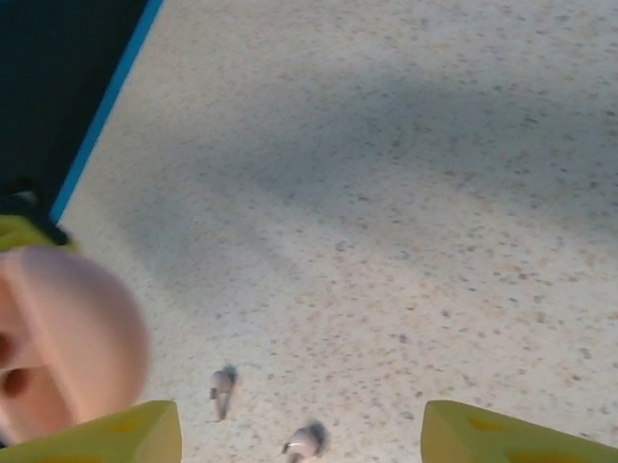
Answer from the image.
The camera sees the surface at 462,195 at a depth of 0.257 metres.
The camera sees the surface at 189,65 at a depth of 0.512 metres.
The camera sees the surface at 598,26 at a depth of 0.238 metres.
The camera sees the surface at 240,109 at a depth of 0.423 metres.
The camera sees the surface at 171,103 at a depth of 0.513 metres.
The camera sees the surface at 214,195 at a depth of 0.408 metres.
